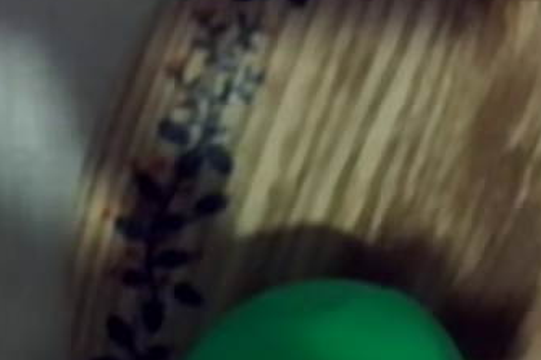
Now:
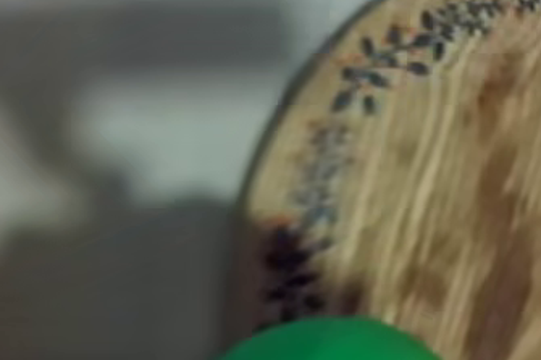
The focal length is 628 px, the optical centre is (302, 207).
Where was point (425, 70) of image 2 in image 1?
out of view
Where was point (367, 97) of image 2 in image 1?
out of view
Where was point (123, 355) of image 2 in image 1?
out of view
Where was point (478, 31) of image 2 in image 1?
out of view
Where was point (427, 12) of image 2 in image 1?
out of view
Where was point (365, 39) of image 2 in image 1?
out of view
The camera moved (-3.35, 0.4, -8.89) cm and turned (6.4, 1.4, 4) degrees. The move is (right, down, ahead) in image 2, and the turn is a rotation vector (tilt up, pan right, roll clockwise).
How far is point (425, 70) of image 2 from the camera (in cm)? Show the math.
Match in image 1: out of view, so can't triangulate
Depth: about 23.6 cm
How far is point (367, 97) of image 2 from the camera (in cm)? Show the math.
Match in image 1: out of view, so can't triangulate
Depth: about 23.5 cm
